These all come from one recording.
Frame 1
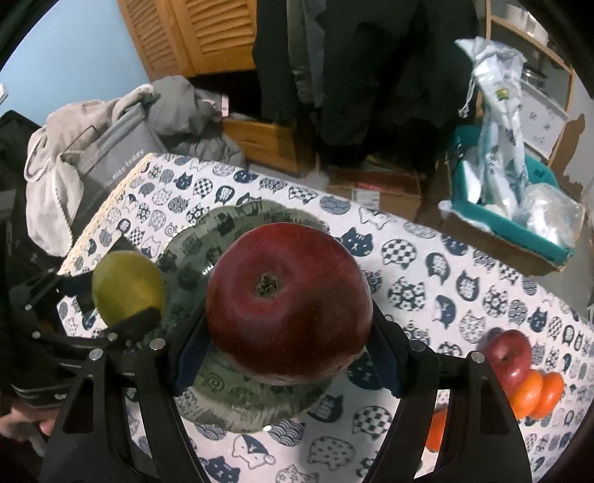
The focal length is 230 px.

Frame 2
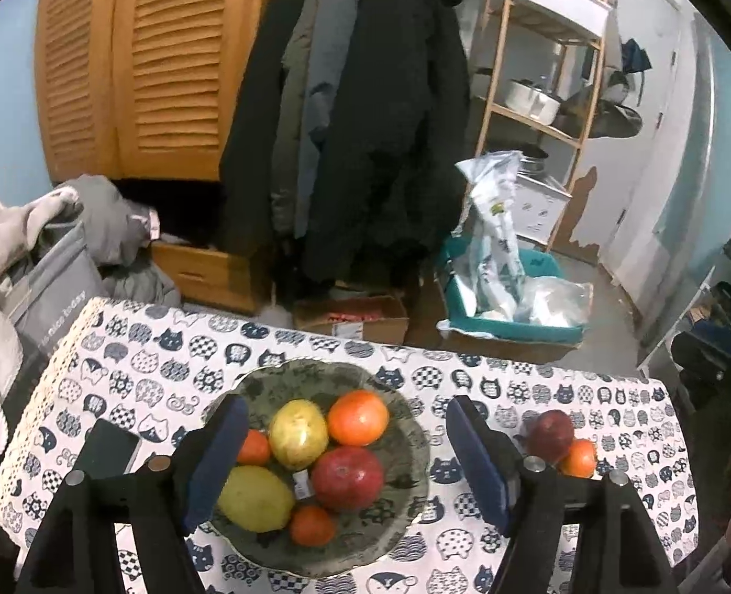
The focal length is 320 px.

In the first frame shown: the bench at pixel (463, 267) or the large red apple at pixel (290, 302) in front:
The large red apple
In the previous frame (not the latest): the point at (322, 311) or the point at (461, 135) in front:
The point at (322, 311)
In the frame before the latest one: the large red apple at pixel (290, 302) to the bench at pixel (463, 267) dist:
249 mm
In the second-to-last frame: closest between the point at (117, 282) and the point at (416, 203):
The point at (117, 282)
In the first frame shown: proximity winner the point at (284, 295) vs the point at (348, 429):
The point at (284, 295)
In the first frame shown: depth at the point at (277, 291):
71 mm
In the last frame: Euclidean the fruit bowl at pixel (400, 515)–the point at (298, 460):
127 mm
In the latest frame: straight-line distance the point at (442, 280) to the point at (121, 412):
625 mm
